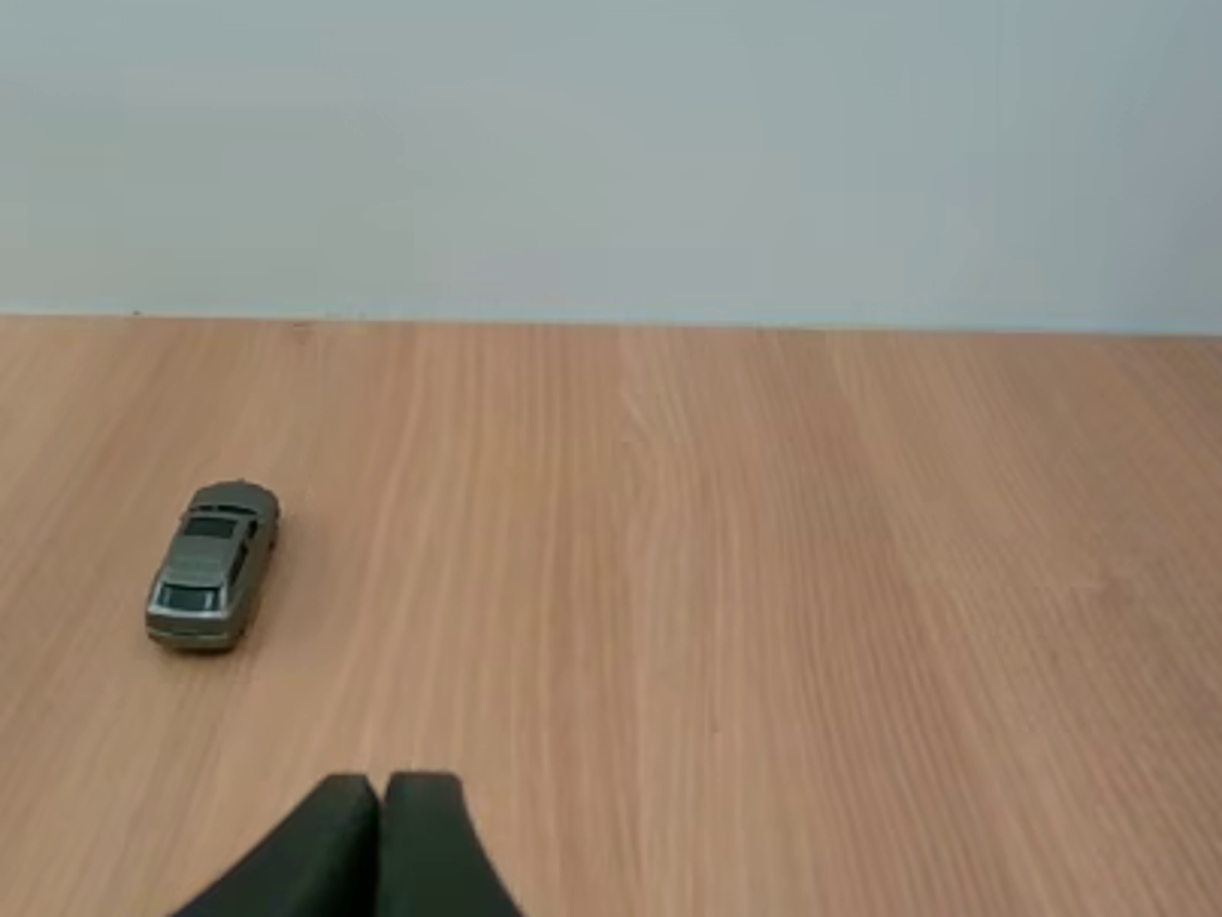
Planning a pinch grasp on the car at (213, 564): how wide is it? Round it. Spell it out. Three centimetres
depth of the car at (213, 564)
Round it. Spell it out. Thirty-two centimetres
